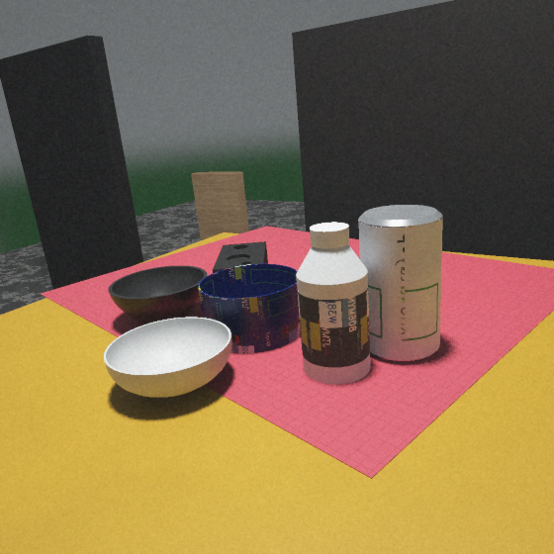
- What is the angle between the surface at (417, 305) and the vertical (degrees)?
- About 0°.
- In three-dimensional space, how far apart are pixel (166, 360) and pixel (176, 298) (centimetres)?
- About 8.0 centimeters.
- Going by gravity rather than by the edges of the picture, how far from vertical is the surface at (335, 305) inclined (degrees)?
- About 0°.
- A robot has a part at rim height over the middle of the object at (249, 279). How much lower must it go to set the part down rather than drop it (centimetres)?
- About 4.9 centimeters.
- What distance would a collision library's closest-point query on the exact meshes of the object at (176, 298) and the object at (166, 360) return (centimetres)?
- About 4.7 centimeters.
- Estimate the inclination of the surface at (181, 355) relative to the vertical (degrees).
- About 58°.
